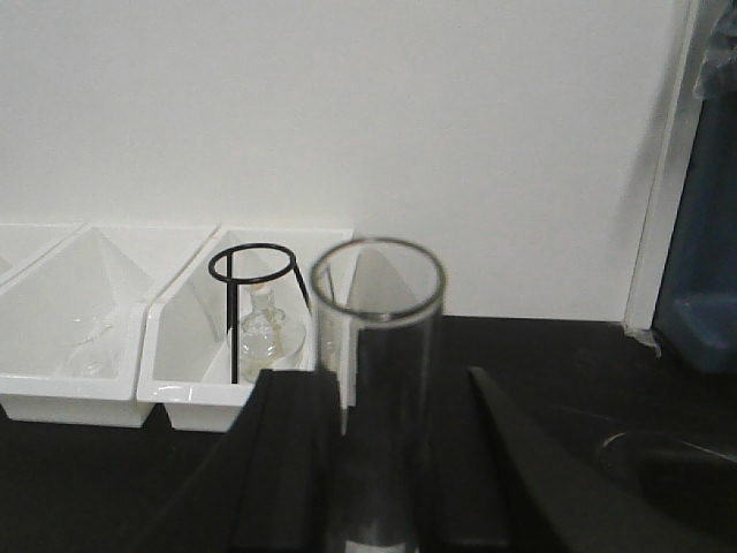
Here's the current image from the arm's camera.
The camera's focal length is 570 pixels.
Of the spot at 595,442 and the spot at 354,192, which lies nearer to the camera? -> spot at 595,442
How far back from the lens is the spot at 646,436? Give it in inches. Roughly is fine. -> 20
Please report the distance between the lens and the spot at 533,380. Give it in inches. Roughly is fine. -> 22
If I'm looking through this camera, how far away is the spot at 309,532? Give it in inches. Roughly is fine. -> 3
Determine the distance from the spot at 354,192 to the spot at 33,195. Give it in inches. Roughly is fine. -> 15
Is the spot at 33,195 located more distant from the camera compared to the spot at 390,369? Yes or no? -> Yes
